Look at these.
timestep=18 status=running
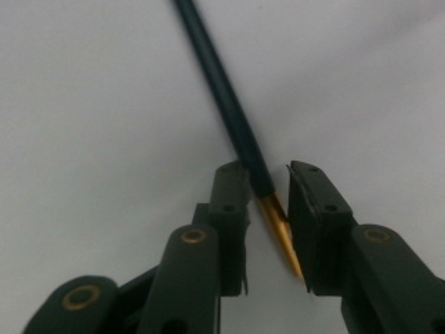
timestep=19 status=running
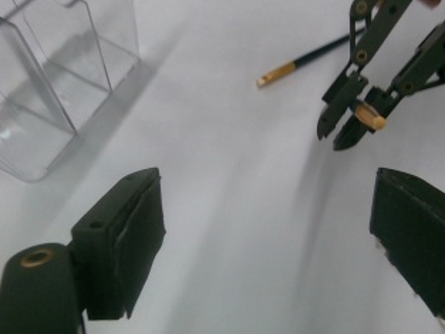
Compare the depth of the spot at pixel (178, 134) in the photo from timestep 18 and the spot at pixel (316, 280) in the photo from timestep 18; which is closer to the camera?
the spot at pixel (316, 280) in the photo from timestep 18
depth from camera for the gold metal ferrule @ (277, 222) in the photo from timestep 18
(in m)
That's 0.106 m.
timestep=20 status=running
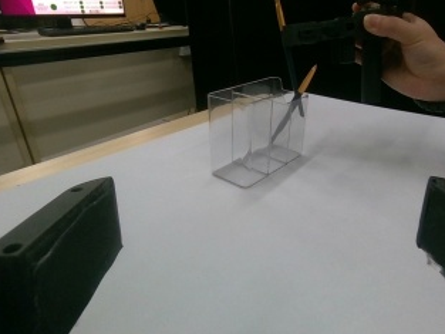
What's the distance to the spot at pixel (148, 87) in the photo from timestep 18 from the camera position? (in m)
Estimated at 0.104 m.
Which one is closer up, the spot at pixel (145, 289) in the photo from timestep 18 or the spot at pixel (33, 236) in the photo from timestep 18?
The nearer one is the spot at pixel (145, 289) in the photo from timestep 18.
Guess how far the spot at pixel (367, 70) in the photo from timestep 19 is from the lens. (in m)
About 0.289 m from the camera.
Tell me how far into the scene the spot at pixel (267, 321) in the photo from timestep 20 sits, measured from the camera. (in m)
Close to 0.205 m.
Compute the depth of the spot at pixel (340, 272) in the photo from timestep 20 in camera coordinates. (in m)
The camera is 0.240 m from the spot at pixel (340, 272) in the photo from timestep 20.
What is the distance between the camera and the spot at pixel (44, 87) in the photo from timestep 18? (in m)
Around 0.101 m.
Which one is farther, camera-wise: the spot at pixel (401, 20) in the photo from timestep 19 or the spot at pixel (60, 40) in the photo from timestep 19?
The spot at pixel (401, 20) in the photo from timestep 19 is the more distant one.
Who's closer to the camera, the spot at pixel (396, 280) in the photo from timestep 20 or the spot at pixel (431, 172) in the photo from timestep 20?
The spot at pixel (396, 280) in the photo from timestep 20 is closest.
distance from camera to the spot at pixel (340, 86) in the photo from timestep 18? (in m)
The depth is 0.109 m.
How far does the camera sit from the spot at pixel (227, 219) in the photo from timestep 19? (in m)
It's about 0.212 m away.
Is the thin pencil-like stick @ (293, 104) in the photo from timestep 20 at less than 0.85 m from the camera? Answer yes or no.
yes
